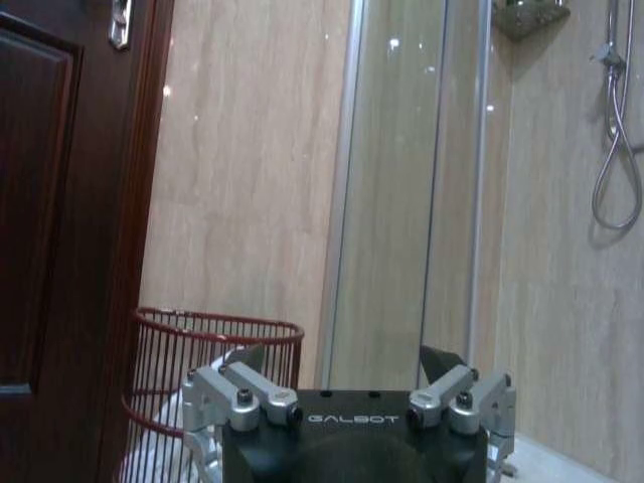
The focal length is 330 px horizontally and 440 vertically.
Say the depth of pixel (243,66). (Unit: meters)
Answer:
0.865 m
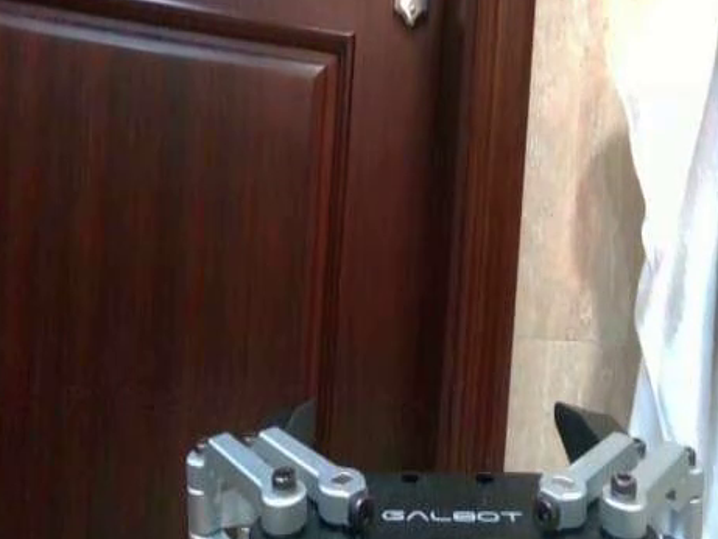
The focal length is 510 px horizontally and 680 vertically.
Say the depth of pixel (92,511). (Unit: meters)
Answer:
0.628 m
